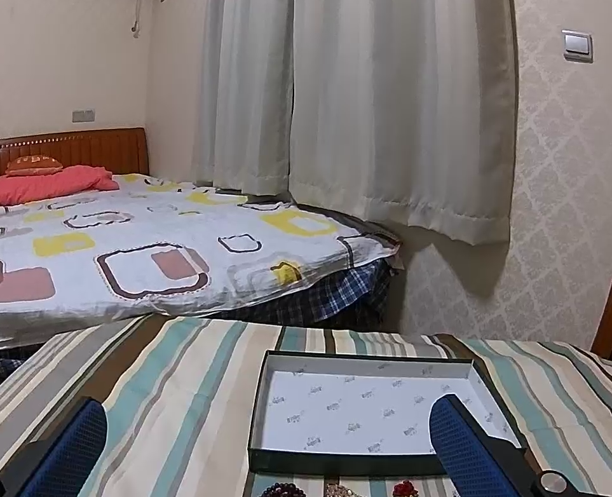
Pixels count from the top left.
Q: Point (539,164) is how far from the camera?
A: 940 mm.
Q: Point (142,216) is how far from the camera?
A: 1329 mm.
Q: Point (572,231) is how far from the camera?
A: 895 mm.
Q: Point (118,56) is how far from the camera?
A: 2429 mm.
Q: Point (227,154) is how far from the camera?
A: 1723 mm.
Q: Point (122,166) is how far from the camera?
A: 2587 mm.
